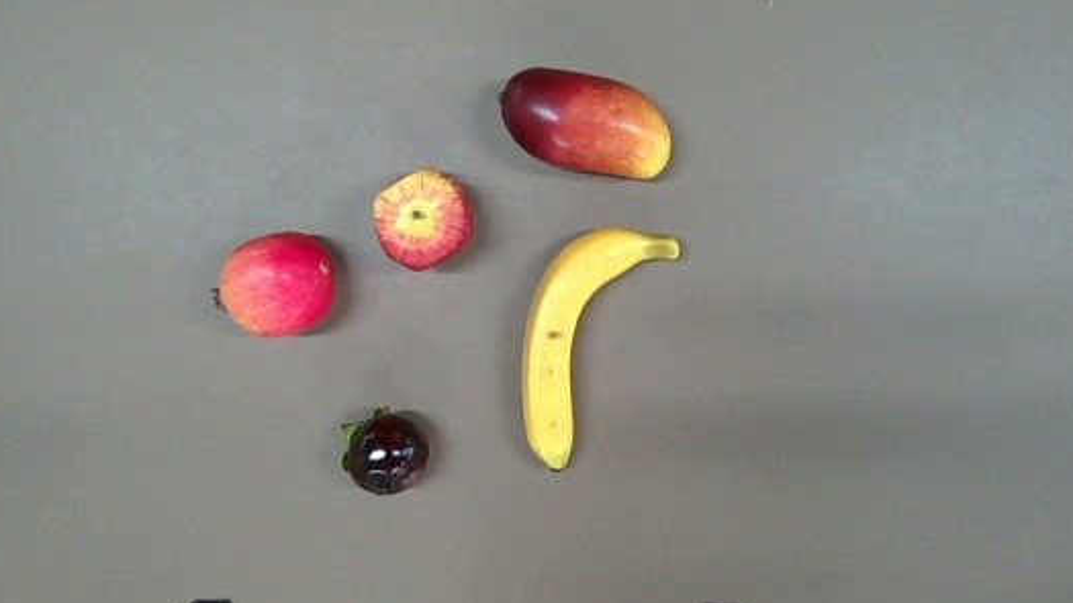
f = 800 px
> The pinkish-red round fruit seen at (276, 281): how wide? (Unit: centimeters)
Probably around 7.7 centimeters.
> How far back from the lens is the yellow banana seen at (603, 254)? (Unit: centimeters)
It's 56.3 centimeters away.
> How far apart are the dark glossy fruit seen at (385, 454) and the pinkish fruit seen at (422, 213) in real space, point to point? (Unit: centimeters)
About 17.5 centimeters.
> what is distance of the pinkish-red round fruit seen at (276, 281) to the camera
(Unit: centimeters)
53.7 centimeters, roughly.
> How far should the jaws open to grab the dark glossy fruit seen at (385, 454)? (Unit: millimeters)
The dark glossy fruit seen at (385, 454): about 59 millimeters.
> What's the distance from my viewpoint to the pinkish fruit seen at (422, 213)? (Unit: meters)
The depth is 0.531 meters.
